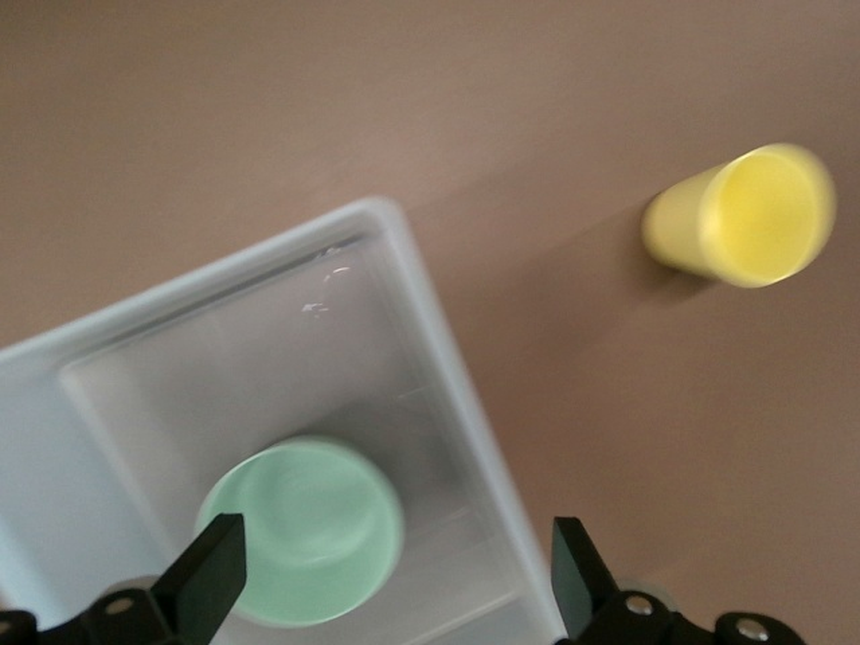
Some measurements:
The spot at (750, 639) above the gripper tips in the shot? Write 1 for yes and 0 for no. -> 0
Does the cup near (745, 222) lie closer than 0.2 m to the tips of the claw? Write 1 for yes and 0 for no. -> 0
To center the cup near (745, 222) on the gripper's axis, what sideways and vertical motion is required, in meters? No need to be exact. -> 0.21 to the right, then 0.12 up
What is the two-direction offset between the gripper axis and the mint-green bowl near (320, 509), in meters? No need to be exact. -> 0.07 to the left, then 0.08 down
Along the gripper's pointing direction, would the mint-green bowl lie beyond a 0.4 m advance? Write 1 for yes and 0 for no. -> 0
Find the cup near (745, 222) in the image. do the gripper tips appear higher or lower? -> lower
